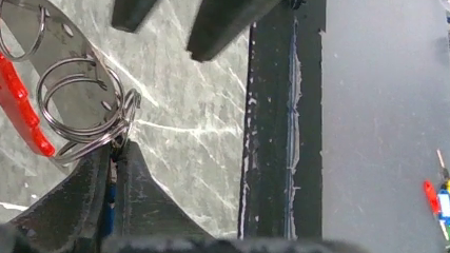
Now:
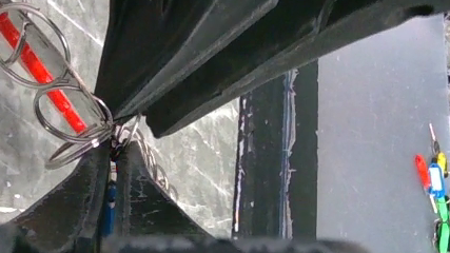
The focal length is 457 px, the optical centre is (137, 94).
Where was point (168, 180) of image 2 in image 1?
[173, 190]
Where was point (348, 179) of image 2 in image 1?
[353, 200]
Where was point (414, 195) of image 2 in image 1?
[424, 220]
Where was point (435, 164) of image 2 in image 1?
[445, 191]
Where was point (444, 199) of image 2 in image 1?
out of view
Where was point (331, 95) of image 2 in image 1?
[335, 118]
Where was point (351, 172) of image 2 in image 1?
[357, 193]
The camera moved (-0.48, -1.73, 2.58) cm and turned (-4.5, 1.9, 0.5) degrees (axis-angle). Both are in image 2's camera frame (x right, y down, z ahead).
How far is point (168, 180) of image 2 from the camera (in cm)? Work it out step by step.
Match in image 1: (173, 190)
Lens distortion: small
Corrected for the turn = (173, 190) rotated by (4.5, -1.9, -0.5) degrees = (158, 153)
Disparity in y = 153 − 180 = -27 px
Pixels from centre = 153 − 94 = 59 px
Depth = (focal length × move down − pixels from centre × move ahead) / disparity = (457 × (-1.73) − 59 × 2.58) / (-27) = (-790.61 − 152.22) / (-27) = -942.83 / (-27) = 34.9 cm
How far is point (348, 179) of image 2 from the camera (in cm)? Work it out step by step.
Match in image 1: (353, 200)
Lens distortion: small
Corrected for the turn = (353, 200) rotated by (4.5, -1.9, -0.5) degrees = (332, 160)
Disparity in y = 160 − 179 = -19 px
Pixels from centre = 160 − 94 = 66 px
Depth = (focal length × move down − pixels from centre × move ahead) / disparity = (457 × (-1.73) − 66 × 2.58) / (-19) = (-790.61 − 170.28) / (-19) = -960.89 / (-19) = 50.6 cm
